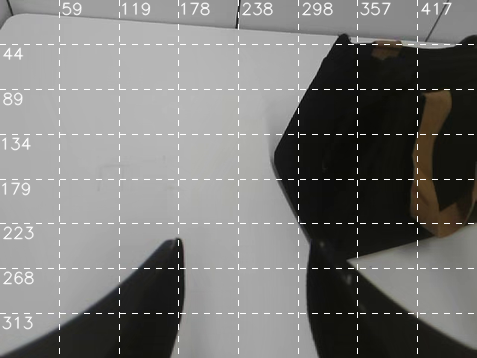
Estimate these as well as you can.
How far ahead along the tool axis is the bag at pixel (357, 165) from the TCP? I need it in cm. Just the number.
22
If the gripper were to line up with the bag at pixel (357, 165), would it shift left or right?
right
